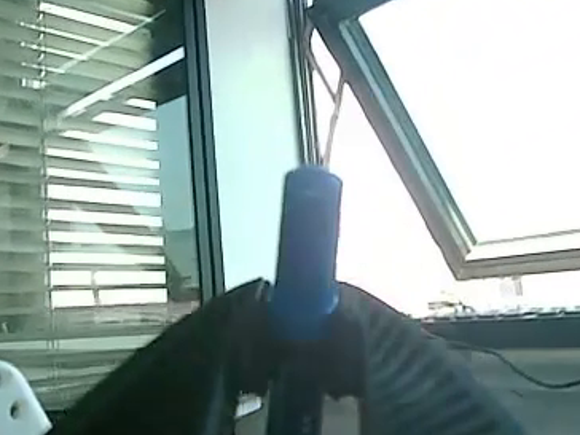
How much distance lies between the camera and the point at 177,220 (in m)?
0.874

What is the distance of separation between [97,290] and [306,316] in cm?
72.2

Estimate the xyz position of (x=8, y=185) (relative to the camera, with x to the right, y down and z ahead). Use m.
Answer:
(-0.295, -0.035, 0.780)

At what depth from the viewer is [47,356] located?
0.761 meters

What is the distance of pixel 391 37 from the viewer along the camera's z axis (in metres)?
0.979

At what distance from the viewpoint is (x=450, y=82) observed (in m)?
0.927

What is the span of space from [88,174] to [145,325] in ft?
0.598

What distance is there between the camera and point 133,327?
2.689 ft

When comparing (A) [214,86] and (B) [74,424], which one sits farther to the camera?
(A) [214,86]

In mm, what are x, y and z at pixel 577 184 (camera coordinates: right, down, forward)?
(341, -39, 833)

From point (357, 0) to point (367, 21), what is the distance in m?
0.051

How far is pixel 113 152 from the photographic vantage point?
0.852 metres

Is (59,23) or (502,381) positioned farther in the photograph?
(59,23)

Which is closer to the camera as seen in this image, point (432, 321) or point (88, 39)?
point (432, 321)

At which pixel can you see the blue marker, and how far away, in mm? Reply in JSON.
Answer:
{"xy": [306, 250], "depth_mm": 122}

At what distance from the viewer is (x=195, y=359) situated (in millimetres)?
109

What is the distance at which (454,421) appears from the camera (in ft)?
0.309

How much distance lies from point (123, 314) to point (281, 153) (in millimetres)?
281
